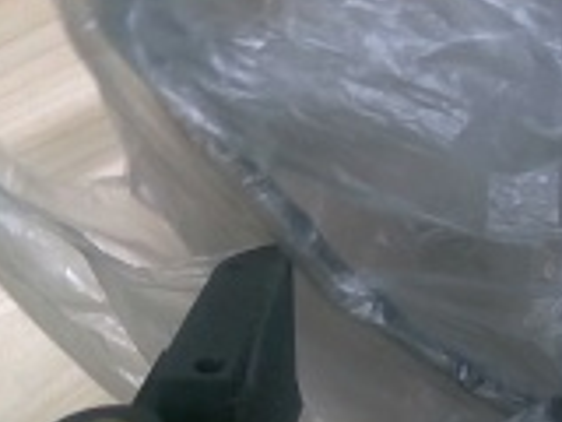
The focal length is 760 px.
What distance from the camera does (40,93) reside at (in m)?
0.35

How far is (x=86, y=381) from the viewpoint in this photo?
1.075ft

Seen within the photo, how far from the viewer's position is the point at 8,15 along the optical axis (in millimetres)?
359

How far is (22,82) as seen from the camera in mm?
353

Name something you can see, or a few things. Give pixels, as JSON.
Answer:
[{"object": "bag", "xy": [539, 100]}]

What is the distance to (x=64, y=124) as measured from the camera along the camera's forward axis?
352 millimetres

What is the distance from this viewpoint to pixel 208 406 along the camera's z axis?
0.237 feet

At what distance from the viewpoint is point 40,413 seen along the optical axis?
323mm

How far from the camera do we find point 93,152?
0.35m
